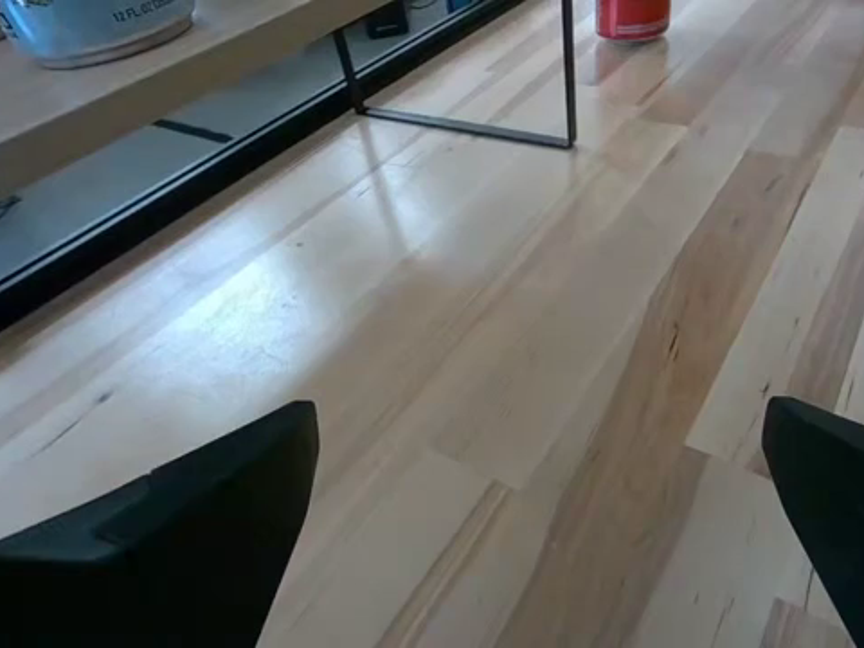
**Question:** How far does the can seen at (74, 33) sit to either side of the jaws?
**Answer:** 0.13 m to the left

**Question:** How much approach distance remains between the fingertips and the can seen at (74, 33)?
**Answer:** 0.09 m

